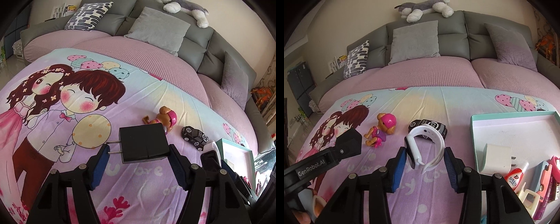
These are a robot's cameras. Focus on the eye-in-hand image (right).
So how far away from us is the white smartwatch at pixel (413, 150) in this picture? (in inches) Depth: 4.3 inches.
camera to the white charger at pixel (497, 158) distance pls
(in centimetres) Approximately 11.1 centimetres.
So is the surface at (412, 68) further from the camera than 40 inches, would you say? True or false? false
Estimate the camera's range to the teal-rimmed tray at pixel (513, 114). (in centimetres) Roughly 15.1 centimetres from the viewpoint.
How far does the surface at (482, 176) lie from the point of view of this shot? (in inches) The depth is 2.7 inches.
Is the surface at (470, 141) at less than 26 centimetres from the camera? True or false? true
